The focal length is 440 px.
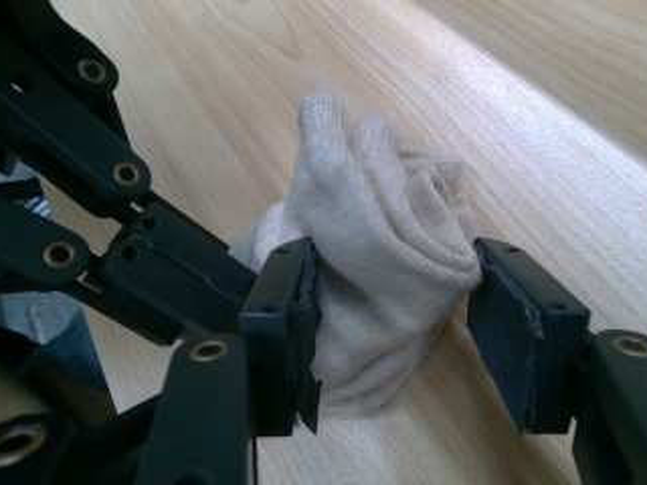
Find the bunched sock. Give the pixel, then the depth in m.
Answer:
(383, 251), 0.077 m

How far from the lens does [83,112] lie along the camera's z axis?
0.09m

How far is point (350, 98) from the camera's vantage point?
0.507ft

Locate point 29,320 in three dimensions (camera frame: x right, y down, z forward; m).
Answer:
(-0.759, 0.202, 1.190)

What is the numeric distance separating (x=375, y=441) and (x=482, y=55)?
0.12 m

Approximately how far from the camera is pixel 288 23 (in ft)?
0.59

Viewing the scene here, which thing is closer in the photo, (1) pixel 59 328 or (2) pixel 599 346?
(2) pixel 599 346

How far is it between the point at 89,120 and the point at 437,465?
0.11 metres

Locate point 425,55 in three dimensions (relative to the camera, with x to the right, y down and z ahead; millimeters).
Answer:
(35, -64, 148)

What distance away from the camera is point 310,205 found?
8.6 centimetres

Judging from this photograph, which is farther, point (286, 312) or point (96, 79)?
point (96, 79)

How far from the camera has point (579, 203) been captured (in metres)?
0.11

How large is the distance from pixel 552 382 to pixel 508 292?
16 mm

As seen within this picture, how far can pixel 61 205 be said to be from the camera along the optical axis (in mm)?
198

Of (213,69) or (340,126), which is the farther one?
(213,69)

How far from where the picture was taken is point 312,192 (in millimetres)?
85

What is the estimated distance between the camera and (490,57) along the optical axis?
5.41 inches

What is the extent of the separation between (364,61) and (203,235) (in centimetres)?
9.5
